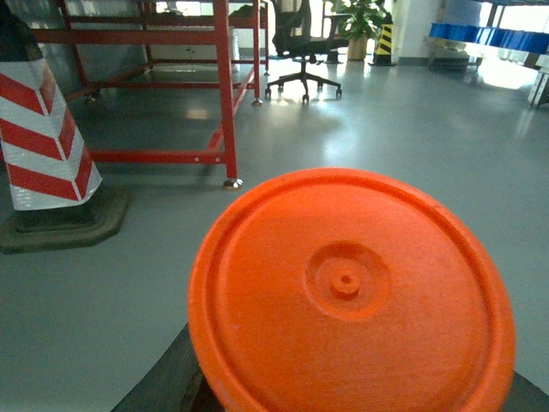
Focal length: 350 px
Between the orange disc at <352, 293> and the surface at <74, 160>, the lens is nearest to the orange disc at <352, 293>.
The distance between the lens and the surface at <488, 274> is 2.5 in.
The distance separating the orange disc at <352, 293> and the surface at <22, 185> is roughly 49.6 in.
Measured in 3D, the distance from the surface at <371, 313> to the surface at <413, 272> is 0.4 in.
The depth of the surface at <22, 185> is 41.0 in.
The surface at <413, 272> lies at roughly 2.5 in from the camera.
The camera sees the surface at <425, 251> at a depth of 2.5 in.
